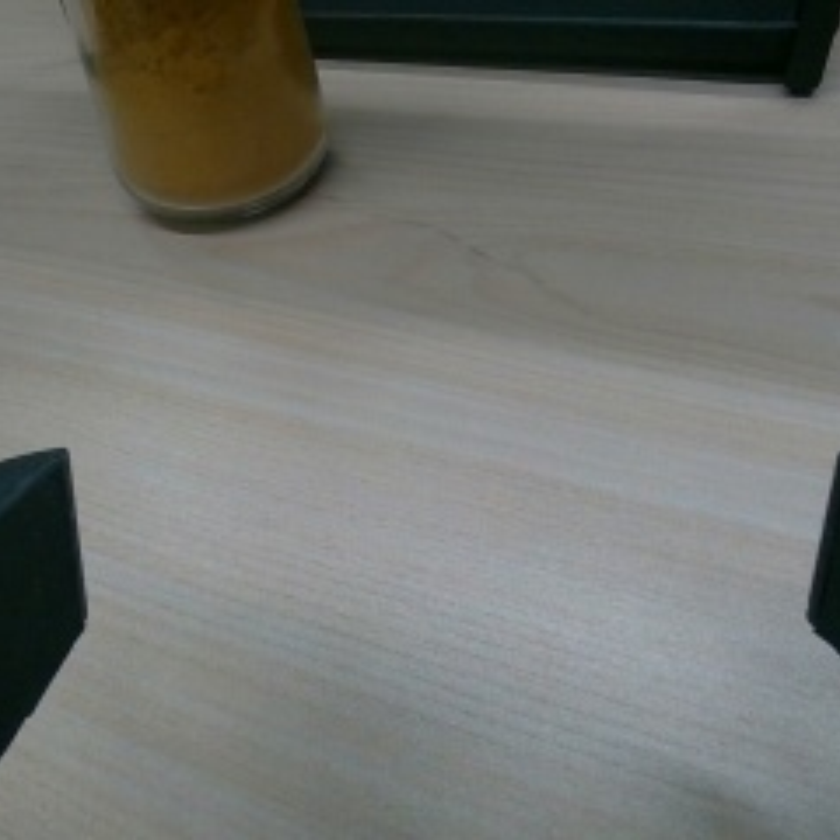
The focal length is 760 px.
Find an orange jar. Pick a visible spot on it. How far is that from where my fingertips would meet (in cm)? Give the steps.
Where the fingertips would meet: pixel (433, 479), depth ≈ 11.2 cm
Orange jar: pixel (201, 71), depth ≈ 25.6 cm
Forward = object depth − fingertip depth = 25.6 − 11.2 = 14.4 cm
Right of the fingertips ≈ -6.7 cm
Down from the fingertips ≈ -12.7 cm
Distance = √(forward² + right² + down²) = √(14.4² + (-6.7)² + (-12.7)²) = 20.3 cm
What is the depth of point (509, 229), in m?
0.278
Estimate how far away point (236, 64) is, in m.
0.259
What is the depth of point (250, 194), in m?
0.291
